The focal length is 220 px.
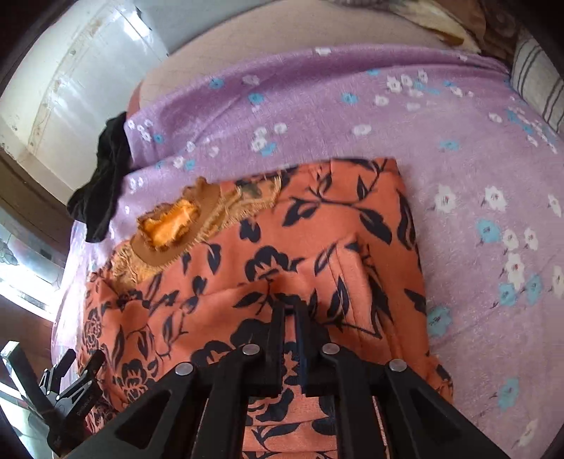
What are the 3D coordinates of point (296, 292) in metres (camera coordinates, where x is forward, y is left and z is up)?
(0.123, -0.006, -0.025)

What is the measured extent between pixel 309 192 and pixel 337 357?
4.94 inches

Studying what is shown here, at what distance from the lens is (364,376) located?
59 mm

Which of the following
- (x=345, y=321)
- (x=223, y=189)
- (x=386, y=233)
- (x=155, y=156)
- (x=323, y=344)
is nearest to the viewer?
(x=323, y=344)

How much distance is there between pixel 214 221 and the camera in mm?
206

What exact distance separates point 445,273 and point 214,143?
1.100 ft

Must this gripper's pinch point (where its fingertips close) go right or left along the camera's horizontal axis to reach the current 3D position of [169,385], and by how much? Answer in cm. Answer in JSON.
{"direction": "left", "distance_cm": 3.9}

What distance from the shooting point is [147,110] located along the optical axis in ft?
0.923

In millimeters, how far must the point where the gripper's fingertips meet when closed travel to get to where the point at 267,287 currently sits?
18

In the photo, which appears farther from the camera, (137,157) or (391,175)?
(137,157)

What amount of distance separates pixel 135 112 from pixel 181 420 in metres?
0.511

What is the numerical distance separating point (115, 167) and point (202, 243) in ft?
1.360

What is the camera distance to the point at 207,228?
205 mm

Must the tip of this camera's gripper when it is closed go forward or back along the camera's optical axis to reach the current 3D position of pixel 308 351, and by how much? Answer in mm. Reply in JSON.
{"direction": "back", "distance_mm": 54}

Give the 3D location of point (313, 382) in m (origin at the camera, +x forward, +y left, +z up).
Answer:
(0.063, -0.009, -0.045)

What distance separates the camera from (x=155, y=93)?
0.277m

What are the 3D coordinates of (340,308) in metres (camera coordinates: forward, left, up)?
(0.104, -0.027, -0.029)

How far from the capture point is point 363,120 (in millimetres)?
208

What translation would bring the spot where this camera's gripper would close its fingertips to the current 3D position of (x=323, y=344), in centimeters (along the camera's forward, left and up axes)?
(-5.1, -1.3, -0.1)

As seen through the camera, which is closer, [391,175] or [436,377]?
[436,377]

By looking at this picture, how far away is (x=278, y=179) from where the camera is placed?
0.197 m

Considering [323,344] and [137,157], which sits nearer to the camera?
[323,344]

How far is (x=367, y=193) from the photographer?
14.4cm

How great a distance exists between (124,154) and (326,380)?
57.0 centimetres

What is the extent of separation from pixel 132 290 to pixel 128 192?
26.7cm

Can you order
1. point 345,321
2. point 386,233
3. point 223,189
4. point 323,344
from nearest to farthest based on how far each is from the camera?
point 323,344
point 345,321
point 386,233
point 223,189

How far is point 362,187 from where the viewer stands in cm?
14.8
